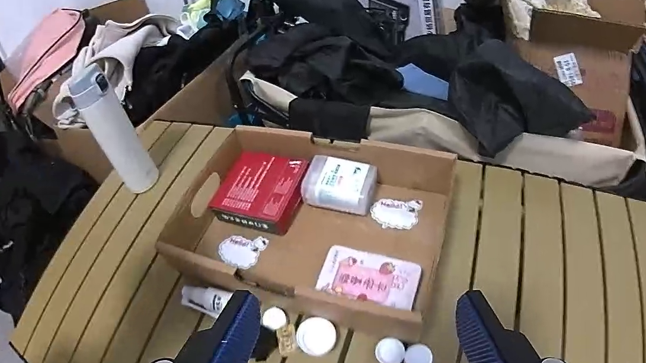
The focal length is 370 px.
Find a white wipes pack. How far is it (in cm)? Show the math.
Pixel: (340, 184)
Edge pixels: (304, 177), (374, 192)
Apparent span = √((374 − 304)² + (192 − 177)²) = 72 px
Physical span ≈ 8.8 cm
Depth = focal length × physical span / apparent span = 370 × 8.8 / 72 = 45.2 cm
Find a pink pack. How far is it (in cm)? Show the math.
Pixel: (369, 277)
Edge pixels: (322, 266), (417, 288)
Apparent span = √((417 − 322)² + (288 − 266)²) = 98 px
Physical span ≈ 10.5 cm
Depth = focal length × physical span / apparent span = 370 × 10.5 / 98 = 39.6 cm
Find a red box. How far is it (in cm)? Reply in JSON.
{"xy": [258, 184], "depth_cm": 45.8}
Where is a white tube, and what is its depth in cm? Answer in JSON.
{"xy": [204, 299], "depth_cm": 37.8}
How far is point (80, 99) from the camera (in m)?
0.376
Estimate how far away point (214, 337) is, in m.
0.087
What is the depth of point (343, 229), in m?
0.447
